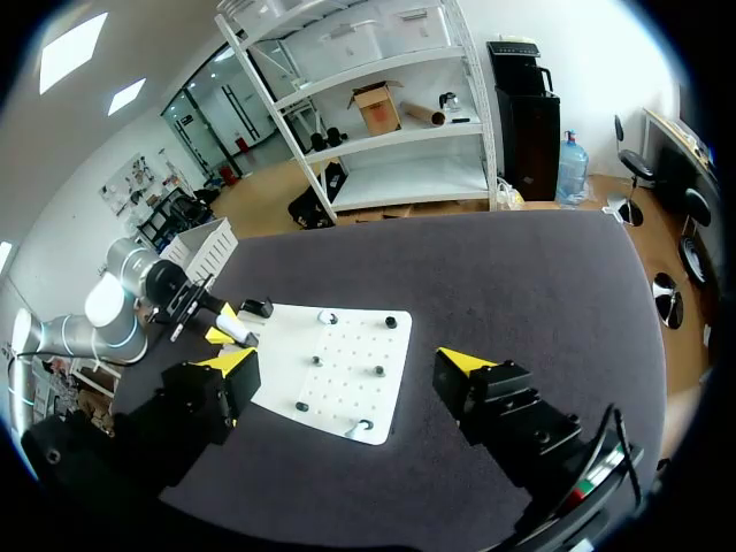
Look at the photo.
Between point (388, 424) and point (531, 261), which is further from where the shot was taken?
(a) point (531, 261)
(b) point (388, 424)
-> a
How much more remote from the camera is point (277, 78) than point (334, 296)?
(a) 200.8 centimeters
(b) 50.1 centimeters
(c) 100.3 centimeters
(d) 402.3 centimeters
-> a
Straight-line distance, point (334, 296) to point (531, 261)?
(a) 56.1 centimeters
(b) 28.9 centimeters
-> b
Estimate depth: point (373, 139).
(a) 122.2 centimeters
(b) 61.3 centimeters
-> a
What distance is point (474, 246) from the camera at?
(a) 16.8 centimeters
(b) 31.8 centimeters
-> b
